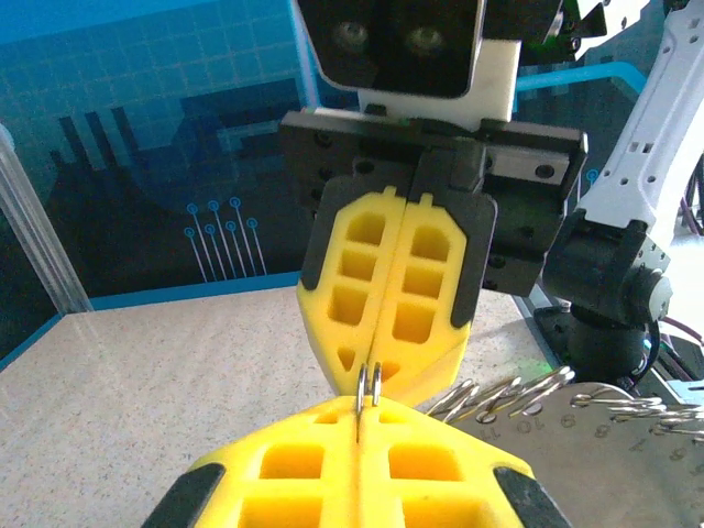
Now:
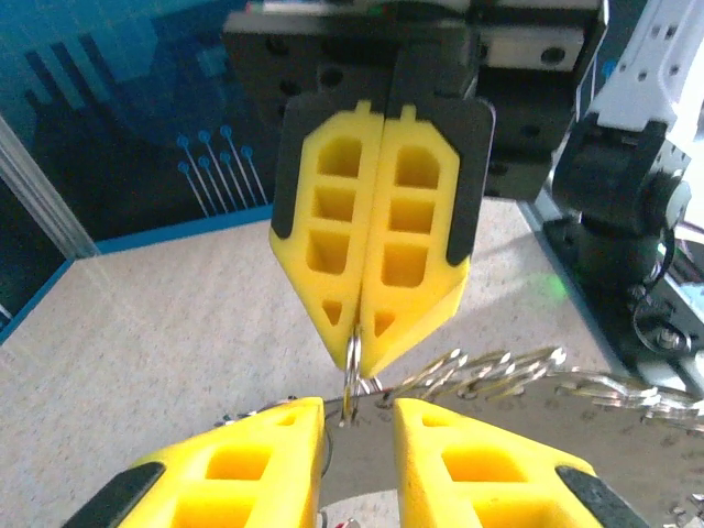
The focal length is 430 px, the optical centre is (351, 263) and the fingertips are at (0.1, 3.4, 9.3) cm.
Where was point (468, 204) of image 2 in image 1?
[472, 275]
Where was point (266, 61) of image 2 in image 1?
[311, 150]
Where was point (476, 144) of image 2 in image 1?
[481, 229]
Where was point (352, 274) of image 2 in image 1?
[367, 326]
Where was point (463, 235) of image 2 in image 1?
[466, 303]
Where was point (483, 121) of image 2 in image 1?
[487, 212]
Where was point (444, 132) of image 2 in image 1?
[455, 217]
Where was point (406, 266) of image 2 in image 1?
[414, 325]
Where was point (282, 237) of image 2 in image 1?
[308, 288]
